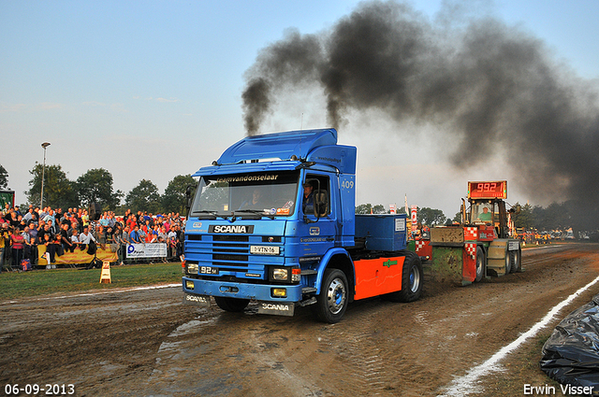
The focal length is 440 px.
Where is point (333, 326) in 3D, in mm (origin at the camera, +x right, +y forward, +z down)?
(573, 7426, 2150)

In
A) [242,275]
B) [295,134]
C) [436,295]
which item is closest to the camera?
[242,275]

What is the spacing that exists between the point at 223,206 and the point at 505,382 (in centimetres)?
477

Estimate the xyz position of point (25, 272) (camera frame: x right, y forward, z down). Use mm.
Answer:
(-9389, 15188, 2536)

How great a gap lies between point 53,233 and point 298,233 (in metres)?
13.9

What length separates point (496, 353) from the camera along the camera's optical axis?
5.96 metres

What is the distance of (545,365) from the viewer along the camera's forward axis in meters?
5.00

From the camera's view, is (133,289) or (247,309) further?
(133,289)

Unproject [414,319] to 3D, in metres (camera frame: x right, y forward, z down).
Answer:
(2.09, 8.09, 2.22)

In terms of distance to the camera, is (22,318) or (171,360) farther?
(22,318)

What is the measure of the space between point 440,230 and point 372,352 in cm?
844

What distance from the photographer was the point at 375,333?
709 cm

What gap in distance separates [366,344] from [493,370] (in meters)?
1.76

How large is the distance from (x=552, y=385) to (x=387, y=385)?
170 centimetres

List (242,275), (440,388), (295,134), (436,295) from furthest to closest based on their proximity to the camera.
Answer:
(436,295)
(295,134)
(242,275)
(440,388)

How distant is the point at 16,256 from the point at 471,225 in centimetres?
1642

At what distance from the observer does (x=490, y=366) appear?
213 inches

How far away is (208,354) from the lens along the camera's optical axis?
5.73 meters

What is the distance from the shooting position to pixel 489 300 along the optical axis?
33.9 ft

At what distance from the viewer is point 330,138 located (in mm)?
8484

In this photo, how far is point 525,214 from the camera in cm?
7719

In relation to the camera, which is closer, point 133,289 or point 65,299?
point 65,299

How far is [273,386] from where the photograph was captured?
15.4ft
